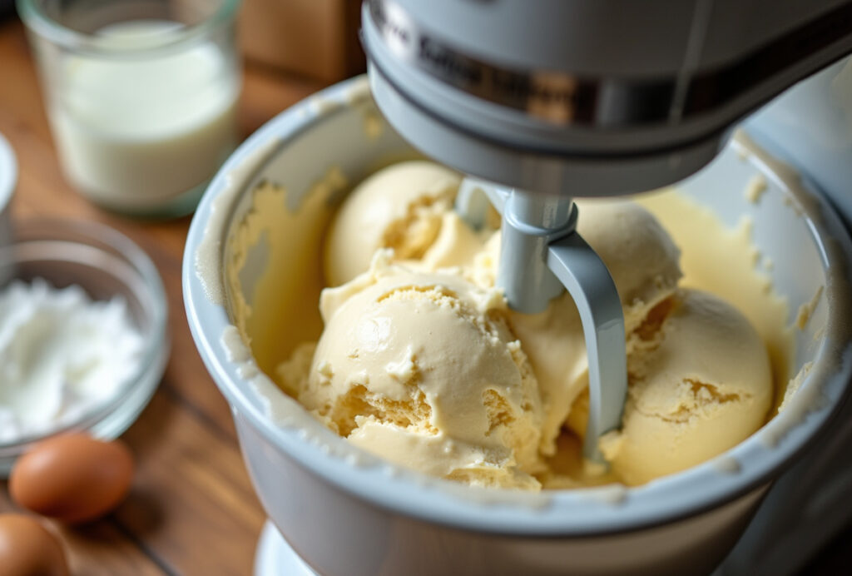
Looking at this picture, how long is the brown egg @ (72, 477)? (in cm) Format: JSON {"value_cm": 5.1}
What's the actual width across the milk? (in cm) Format: JSON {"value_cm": 9.2}
For this image, determine the depth of the milk. (in cm) Format: JSON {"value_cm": 68.7}
Determine the physical width of the brown egg @ (72, 477). (in cm) Format: JSON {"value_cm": 3.6}
Need to know the nearer one: the mixer beater arm or the brown egg @ (72, 477). Format: JSON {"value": "mixer beater arm"}
